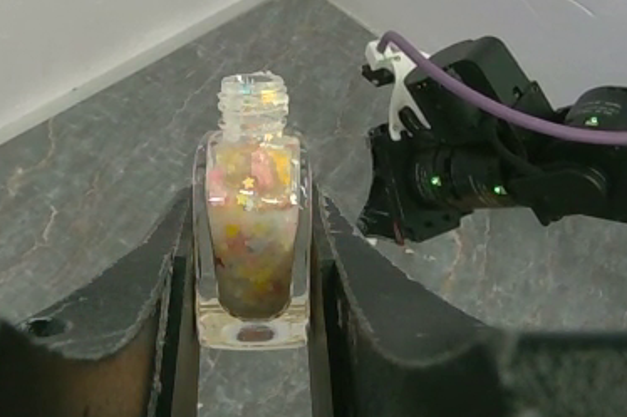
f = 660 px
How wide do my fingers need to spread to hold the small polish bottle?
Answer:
about 0.019 metres
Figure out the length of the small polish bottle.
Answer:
about 0.049 metres
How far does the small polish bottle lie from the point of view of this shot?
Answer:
about 0.111 metres
